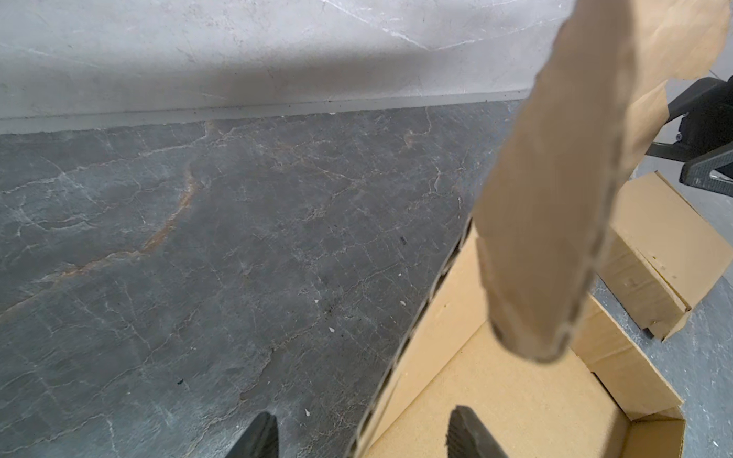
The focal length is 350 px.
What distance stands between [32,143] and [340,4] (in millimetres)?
287

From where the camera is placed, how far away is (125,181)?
0.880 ft

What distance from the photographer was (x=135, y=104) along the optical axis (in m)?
0.313

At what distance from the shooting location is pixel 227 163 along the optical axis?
0.316 m

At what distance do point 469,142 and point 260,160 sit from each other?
0.309 m

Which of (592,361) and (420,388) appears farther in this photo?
(592,361)

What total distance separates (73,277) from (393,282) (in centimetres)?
23.4

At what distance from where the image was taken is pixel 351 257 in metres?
0.317

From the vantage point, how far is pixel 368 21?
39.3cm

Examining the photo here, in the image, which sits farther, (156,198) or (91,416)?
(156,198)

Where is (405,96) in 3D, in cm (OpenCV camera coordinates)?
(5.6, -18.1, 51.6)

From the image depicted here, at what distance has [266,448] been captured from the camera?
0.287 ft

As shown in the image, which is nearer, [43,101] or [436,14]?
[43,101]

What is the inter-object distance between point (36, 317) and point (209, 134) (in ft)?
0.605

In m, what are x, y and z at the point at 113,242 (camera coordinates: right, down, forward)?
(-0.175, 0.009, 0.242)

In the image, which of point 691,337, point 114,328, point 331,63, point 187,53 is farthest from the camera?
point 691,337

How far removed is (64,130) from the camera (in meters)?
0.269

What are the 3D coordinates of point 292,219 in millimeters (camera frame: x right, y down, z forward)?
(-66, -8, 313)

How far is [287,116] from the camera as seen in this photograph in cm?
38.1

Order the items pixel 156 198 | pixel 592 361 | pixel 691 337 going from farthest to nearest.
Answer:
1. pixel 691 337
2. pixel 592 361
3. pixel 156 198

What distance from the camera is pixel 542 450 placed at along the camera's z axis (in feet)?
0.947

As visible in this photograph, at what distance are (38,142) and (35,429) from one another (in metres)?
0.188

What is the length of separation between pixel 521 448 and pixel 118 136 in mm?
403
